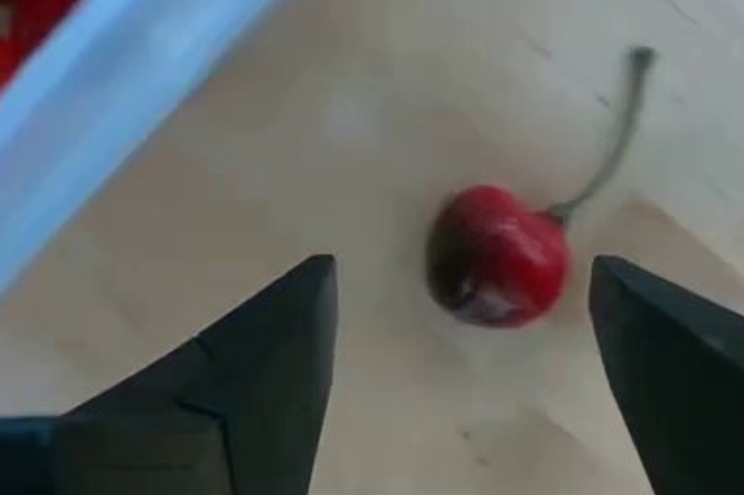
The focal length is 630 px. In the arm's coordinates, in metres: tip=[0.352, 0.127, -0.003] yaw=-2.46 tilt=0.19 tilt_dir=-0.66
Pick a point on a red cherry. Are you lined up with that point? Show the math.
Red cherry: at (496, 259)
Where the gripper would land: (481, 284)
Offset right in the image ~ 0.002 m
Offset up in the image ~ 0.009 m
Image right, in the arm's axes = (cos(yaw), sin(yaw)) = (cos(-2.46), sin(-2.46)) = (-0.777, -0.630)
Image up, in the arm's axes = (-sin(yaw), cos(yaw)) = (0.630, -0.777)
Move = offset right * image right + offset up * image up = 0.002 * (-0.777, -0.630) + 0.009 * (0.630, -0.777) = (0.004, -0.008) m
Target = tip + move = (0.352, 0.127) + (0.004, -0.008) = (0.356, 0.119) m
Length of the move = sqrt(0.004**2 + (-0.008)**2) = 0.009 m
Lined up (within 0.02 m)? 0.009 < 0.02, so yes
